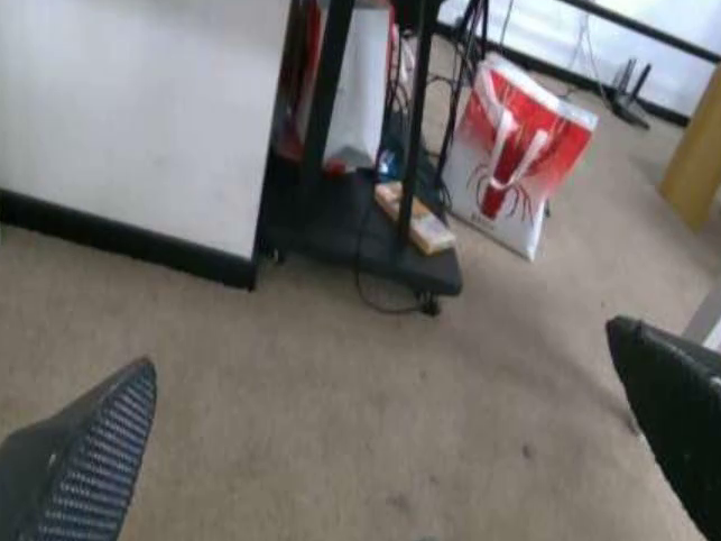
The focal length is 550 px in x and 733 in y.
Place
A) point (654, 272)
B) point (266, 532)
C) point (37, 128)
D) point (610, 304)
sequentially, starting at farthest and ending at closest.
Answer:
point (654, 272), point (610, 304), point (37, 128), point (266, 532)

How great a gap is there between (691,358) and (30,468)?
0.351 ft

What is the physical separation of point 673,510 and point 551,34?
2.326m

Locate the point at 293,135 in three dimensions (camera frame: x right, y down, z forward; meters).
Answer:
(-0.146, -0.217, 1.188)

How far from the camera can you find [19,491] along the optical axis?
72mm

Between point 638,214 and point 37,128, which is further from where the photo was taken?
point 638,214

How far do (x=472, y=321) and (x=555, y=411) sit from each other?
212 millimetres

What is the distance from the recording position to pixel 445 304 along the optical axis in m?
1.157

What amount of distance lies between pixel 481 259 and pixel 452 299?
0.204m

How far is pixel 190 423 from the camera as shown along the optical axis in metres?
0.752

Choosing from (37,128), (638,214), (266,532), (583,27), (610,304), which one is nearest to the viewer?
(266,532)

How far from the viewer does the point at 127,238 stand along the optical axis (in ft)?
3.028

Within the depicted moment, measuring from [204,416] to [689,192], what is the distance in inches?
75.82

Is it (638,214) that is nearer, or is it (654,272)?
(654,272)

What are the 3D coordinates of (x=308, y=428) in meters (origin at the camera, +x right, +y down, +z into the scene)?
(-0.078, 0.180, 0.814)

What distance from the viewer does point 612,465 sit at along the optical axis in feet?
3.214

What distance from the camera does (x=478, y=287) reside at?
4.097 ft

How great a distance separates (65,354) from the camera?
2.493 feet

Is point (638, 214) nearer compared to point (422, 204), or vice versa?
point (422, 204)

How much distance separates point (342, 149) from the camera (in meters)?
1.115

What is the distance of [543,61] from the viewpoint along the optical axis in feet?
9.676

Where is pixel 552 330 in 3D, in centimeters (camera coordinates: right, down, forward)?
(42.3, 10.2, 122.5)

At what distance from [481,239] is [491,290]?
17.7 cm
